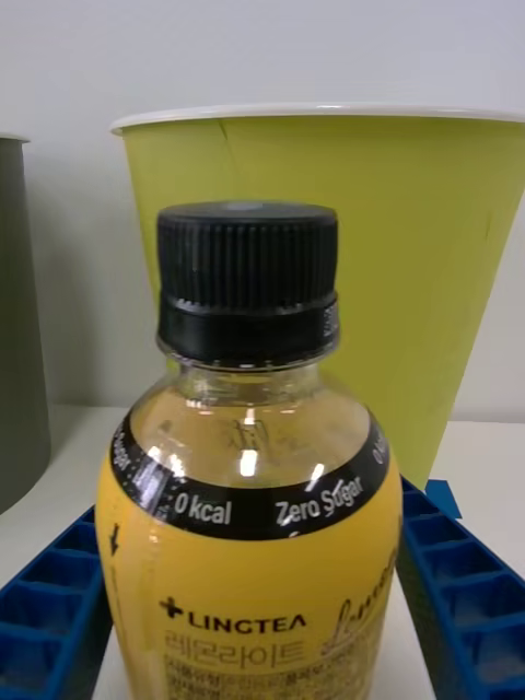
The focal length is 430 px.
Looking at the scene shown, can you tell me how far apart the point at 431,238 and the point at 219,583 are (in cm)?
13.1

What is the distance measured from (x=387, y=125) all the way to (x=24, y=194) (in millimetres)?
228

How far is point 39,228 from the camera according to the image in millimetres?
339

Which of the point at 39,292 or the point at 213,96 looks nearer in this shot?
the point at 213,96

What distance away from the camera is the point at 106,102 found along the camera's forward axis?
0.296 meters

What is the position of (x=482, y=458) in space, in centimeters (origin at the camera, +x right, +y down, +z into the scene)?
(17.7, 8.6, 34.0)

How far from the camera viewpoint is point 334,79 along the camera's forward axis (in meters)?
0.285

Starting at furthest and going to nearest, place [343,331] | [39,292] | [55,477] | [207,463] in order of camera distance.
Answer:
[39,292] > [55,477] > [343,331] > [207,463]

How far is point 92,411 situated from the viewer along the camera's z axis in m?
0.398

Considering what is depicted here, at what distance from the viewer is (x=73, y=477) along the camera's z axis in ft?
1.034

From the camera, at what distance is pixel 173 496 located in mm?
81

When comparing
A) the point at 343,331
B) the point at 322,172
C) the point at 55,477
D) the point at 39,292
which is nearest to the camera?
the point at 322,172

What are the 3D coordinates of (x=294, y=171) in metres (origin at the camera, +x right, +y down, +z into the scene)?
(0.011, -0.058, 0.137)

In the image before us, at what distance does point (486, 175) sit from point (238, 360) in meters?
0.122

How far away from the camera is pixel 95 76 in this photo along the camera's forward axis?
0.289m

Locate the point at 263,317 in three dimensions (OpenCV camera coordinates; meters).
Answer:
(0.000, -0.006, 0.078)

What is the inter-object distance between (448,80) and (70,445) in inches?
15.27

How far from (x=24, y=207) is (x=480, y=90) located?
0.305 metres

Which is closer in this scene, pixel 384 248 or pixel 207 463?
pixel 207 463

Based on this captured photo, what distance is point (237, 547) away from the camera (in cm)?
7.6

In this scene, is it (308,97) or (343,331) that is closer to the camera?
(343,331)

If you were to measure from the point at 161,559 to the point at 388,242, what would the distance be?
0.398 ft

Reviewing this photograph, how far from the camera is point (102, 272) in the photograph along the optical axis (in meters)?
0.354
